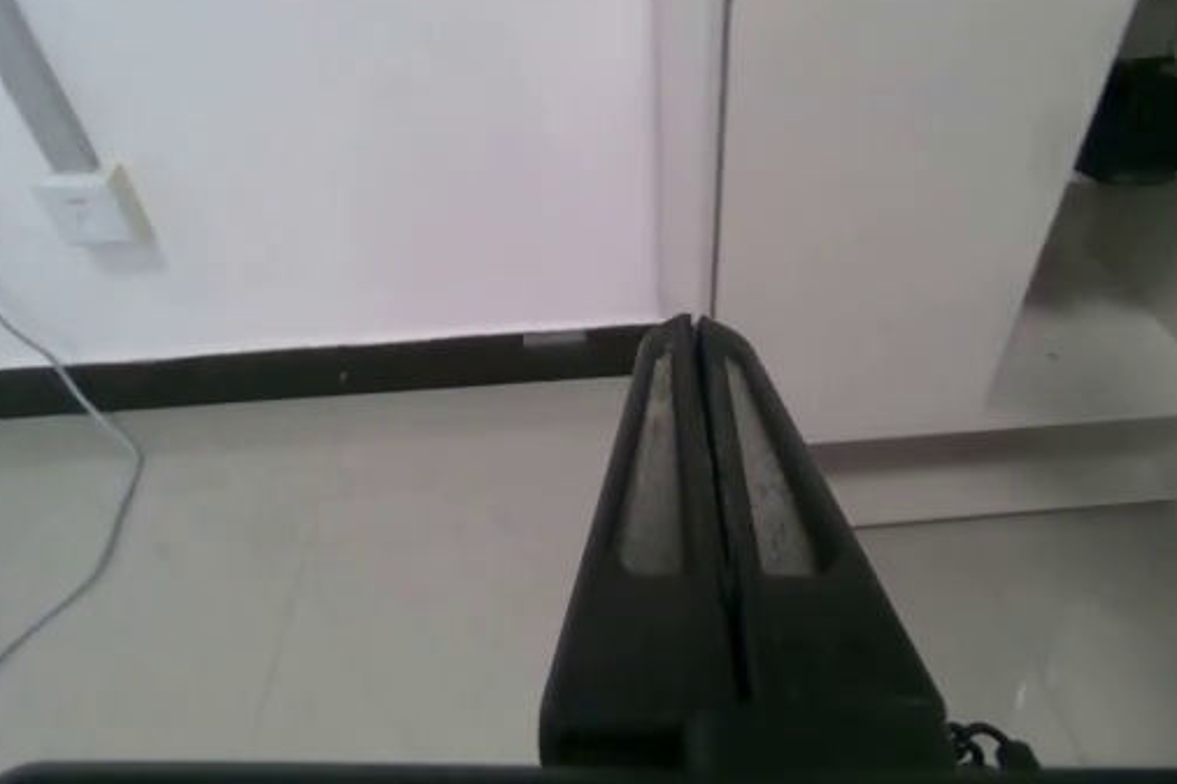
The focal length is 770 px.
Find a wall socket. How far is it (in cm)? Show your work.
Position in the image: (91, 203)
Opposite edges: (86, 172), (97, 246)
Size in the image = √((97 − 86)² + (246 − 172)²) = 75 px
Actual size ≈ 6.3 cm
Distance from the camera = focal length × actual size ÷ size in the image = 770 × 6.3 ÷ 75 = 64.7 cm
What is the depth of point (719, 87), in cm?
39.4
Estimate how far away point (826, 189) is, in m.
0.440
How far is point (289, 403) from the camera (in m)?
0.781
